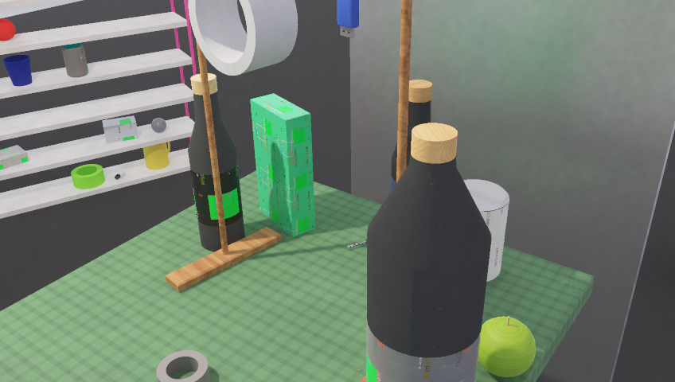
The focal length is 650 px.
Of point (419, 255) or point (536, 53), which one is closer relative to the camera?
point (419, 255)

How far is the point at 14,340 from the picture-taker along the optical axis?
72.1 centimetres

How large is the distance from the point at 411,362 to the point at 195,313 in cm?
35.8

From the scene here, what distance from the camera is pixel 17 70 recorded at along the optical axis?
83.77 inches

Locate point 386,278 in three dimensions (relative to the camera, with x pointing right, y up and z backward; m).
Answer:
(0.034, -0.060, -0.449)

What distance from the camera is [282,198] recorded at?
882mm

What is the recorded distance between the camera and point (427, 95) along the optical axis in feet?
2.43

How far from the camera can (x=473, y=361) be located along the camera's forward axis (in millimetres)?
491

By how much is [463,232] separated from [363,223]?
49.2 cm

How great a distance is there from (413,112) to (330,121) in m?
2.24

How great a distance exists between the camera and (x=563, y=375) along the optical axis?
4.016 ft

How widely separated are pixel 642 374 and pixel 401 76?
53.95 inches

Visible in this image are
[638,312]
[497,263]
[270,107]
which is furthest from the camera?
[638,312]

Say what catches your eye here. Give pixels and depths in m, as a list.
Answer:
- box [284, 163]: 0.847 m
- bottle [205, 172]: 0.809 m

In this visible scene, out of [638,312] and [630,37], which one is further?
[638,312]

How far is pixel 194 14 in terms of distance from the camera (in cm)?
60.6

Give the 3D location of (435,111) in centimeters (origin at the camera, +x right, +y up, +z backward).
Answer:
(17.4, 14.1, -115.9)

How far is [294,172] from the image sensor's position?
0.85 metres
